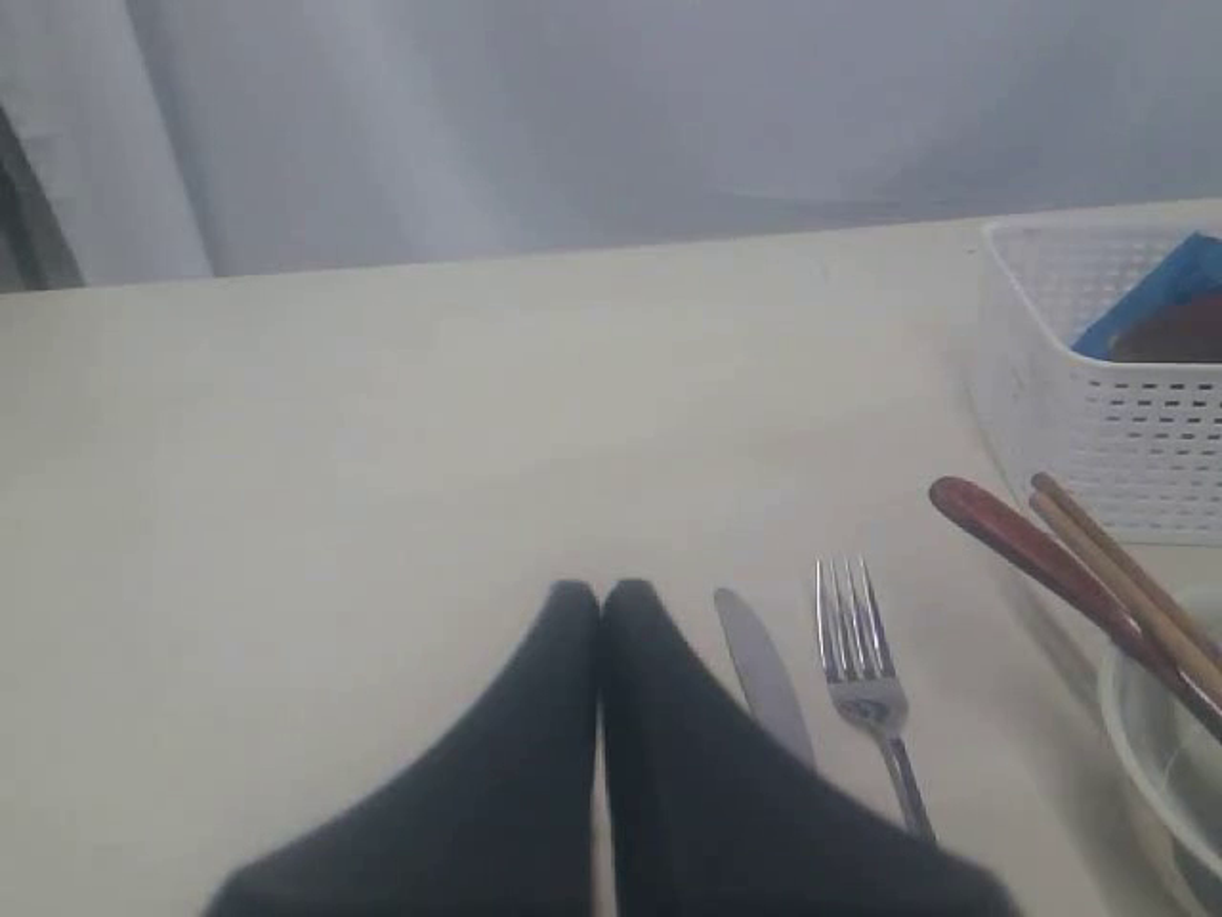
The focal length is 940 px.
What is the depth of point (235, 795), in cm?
31.7
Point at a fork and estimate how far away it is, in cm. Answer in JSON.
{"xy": [854, 654], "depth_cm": 35.4}
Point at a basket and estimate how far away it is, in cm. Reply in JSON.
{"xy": [1127, 434], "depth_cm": 38.1}
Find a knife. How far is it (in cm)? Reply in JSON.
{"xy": [766, 682], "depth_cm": 34.6}
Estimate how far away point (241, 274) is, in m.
0.810
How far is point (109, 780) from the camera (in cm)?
32.4
